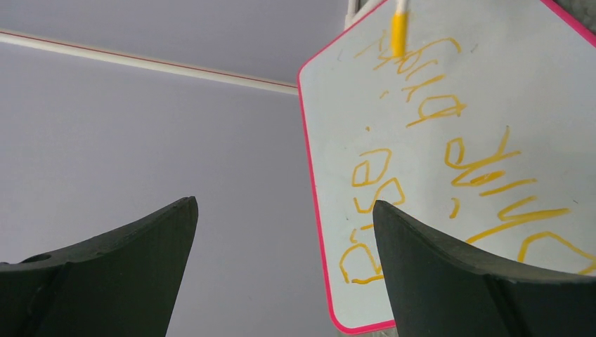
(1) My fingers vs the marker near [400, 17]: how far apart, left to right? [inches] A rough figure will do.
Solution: right: 6 in
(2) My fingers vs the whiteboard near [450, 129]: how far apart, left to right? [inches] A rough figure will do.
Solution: right: 6 in
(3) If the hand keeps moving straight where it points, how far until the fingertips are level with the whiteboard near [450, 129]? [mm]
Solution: 140 mm
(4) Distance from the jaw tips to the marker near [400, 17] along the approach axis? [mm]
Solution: 343 mm
